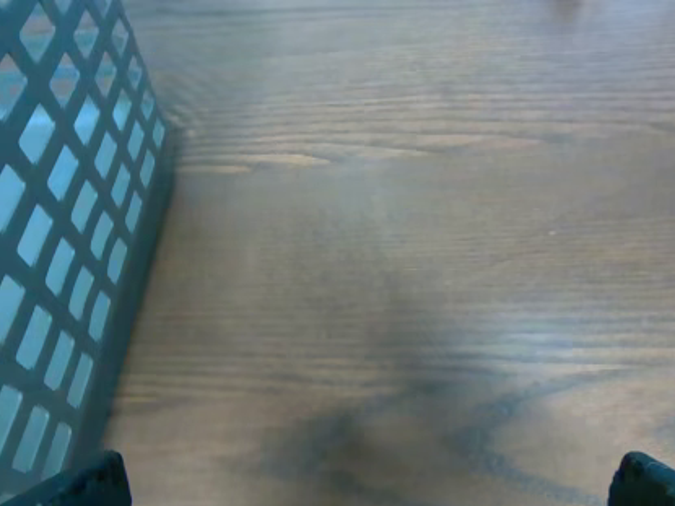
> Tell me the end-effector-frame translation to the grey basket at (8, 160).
0.140m to the left, 0.030m up, 0.134m forward
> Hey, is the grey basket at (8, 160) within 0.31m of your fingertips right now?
yes
